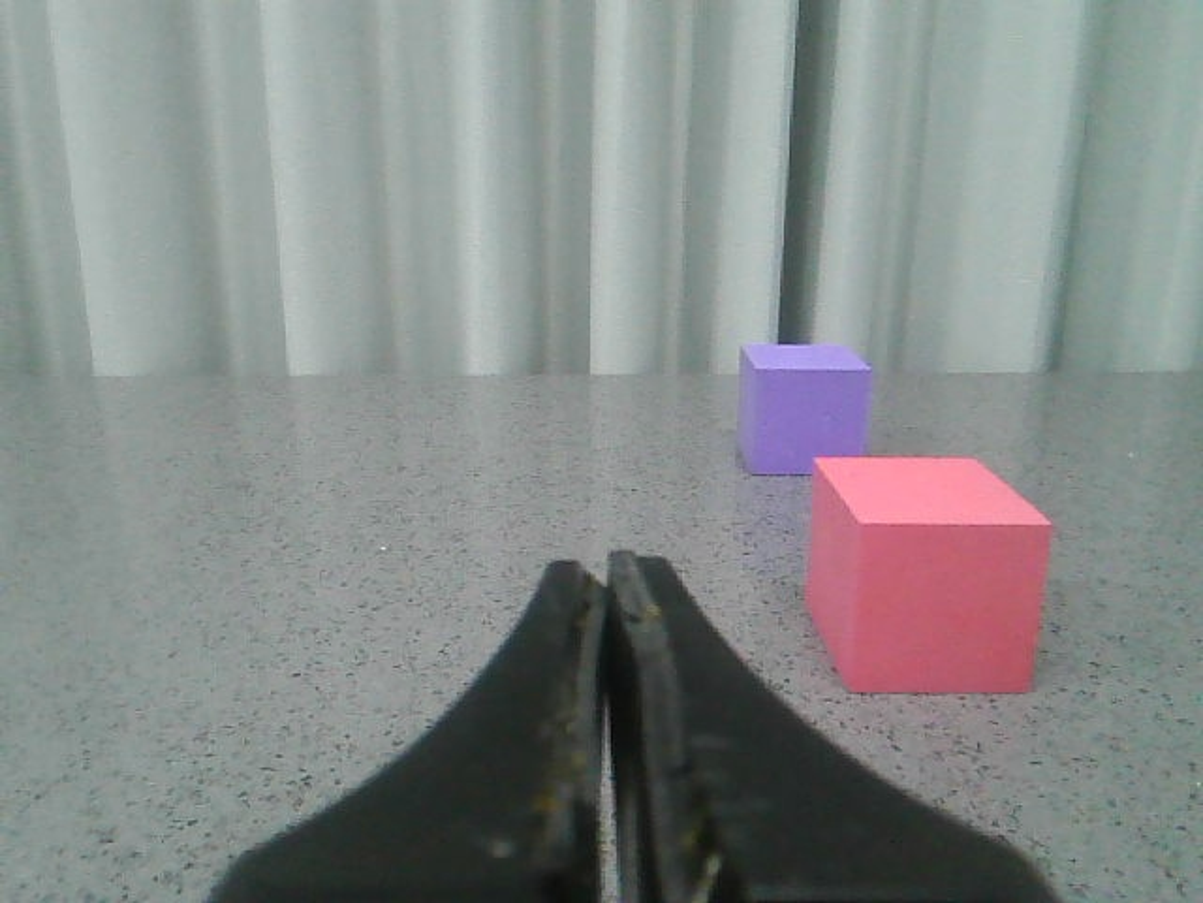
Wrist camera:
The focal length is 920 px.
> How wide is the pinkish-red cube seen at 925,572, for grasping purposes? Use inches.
approx. 3.2 in
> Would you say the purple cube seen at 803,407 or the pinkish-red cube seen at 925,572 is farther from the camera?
the purple cube
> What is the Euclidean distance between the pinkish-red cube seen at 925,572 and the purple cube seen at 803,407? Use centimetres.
approx. 20.1 cm
